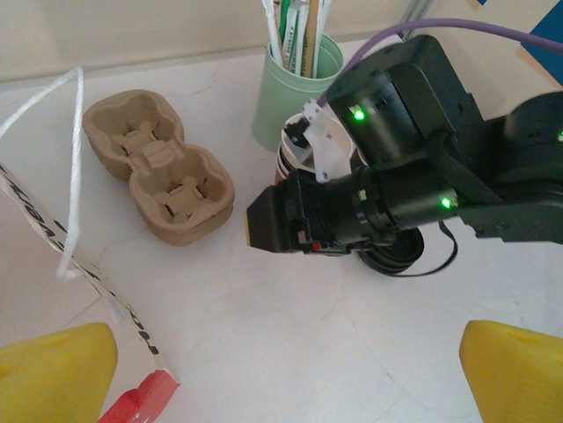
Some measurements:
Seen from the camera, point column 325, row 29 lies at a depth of 29.0 in.
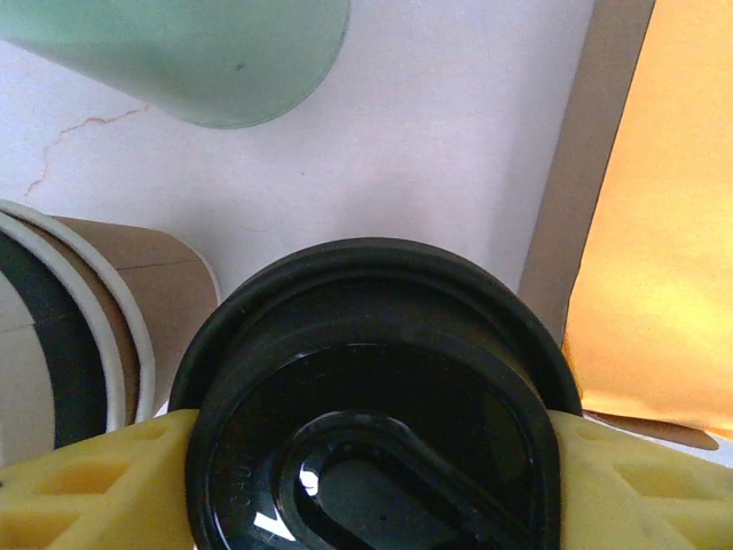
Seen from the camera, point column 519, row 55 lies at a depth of 7.2 in.
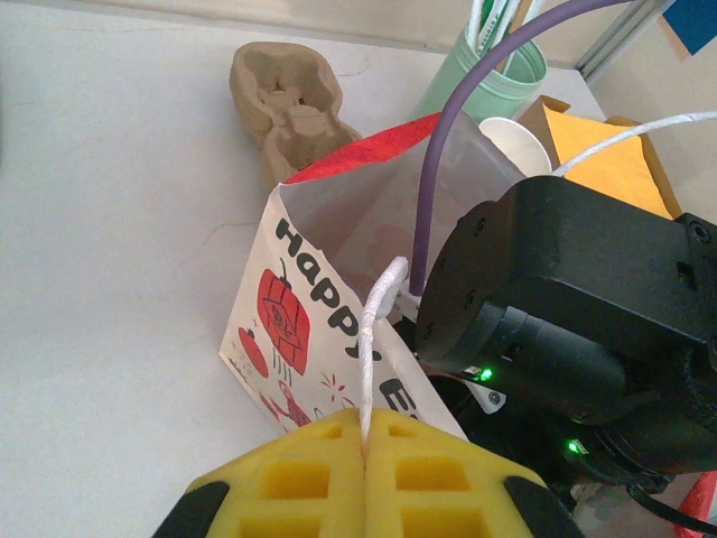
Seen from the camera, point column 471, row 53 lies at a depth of 17.8 in.
